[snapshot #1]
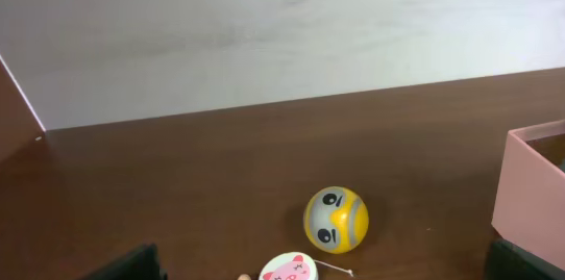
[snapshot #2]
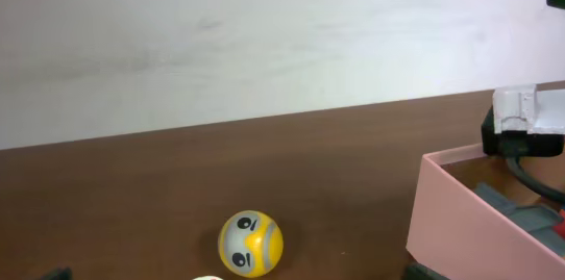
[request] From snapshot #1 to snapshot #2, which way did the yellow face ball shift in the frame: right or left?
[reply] Left.
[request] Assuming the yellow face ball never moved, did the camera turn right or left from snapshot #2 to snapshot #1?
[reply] Left.
